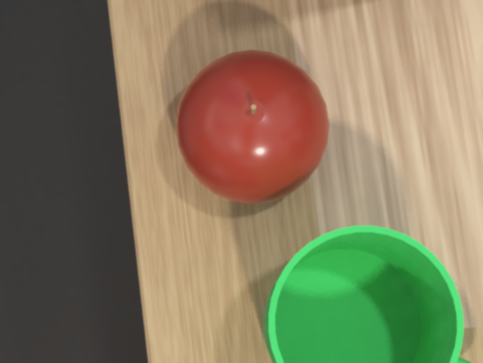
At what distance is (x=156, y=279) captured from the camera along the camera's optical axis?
1.819 ft

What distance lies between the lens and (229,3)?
57.8 centimetres

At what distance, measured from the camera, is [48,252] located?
1.237 metres

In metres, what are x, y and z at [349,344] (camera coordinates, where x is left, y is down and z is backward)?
(-0.058, 0.088, -0.545)

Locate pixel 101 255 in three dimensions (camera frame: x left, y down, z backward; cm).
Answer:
(17.1, 9.0, -123.7)

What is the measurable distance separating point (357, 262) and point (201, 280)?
85 millimetres

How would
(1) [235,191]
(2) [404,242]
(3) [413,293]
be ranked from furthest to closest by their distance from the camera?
(3) [413,293] > (1) [235,191] > (2) [404,242]

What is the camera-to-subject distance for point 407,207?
560 mm

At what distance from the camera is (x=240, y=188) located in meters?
0.507

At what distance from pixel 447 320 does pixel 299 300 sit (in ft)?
0.317

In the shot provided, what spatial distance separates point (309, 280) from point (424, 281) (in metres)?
0.071

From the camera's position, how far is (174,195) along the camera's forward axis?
1.841 feet

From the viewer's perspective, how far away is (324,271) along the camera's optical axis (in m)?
0.551

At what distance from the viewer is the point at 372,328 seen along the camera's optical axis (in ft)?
1.792

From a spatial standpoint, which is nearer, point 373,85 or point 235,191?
point 235,191

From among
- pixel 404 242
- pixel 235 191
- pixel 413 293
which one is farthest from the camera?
pixel 413 293

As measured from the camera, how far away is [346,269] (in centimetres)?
55.1

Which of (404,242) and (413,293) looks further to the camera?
(413,293)

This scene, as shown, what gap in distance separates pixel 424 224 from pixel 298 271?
0.246 ft

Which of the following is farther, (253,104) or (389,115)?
(389,115)

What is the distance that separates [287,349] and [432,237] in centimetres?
10.1

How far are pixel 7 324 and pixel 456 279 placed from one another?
2.590ft

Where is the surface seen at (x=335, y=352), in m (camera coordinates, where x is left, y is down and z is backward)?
(-0.051, 0.092, -0.544)
